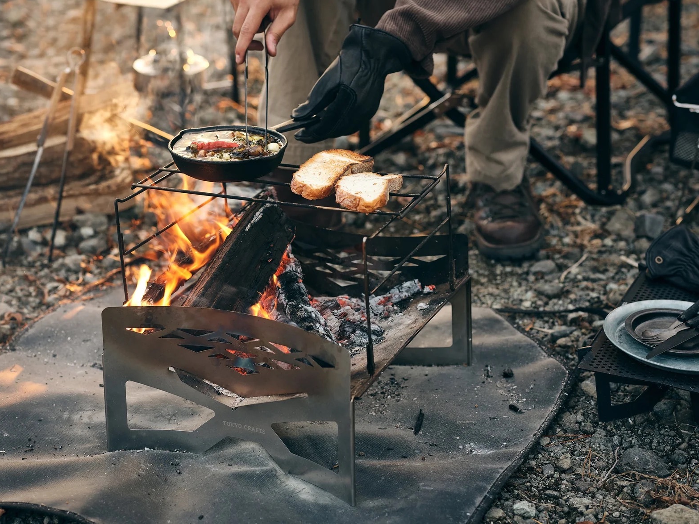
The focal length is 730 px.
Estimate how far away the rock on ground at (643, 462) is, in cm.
214.8
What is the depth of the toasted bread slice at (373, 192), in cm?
203.1
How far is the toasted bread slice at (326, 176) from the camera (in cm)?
219.5
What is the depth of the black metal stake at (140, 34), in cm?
498.0
